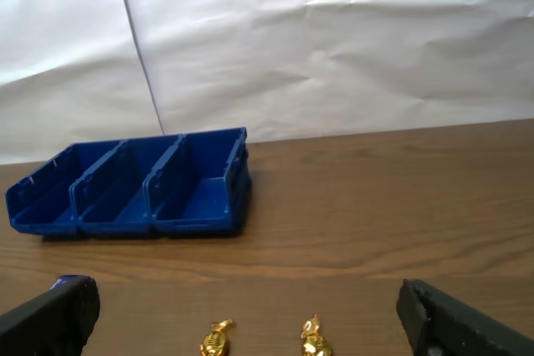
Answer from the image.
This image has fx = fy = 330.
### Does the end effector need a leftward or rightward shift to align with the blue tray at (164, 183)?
left

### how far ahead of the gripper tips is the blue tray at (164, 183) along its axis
27.7 centimeters

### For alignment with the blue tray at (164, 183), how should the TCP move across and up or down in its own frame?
11.3 centimeters to the left, 11.9 centimeters down

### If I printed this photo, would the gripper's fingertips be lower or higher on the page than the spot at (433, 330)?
higher

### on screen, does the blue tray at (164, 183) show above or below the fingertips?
above

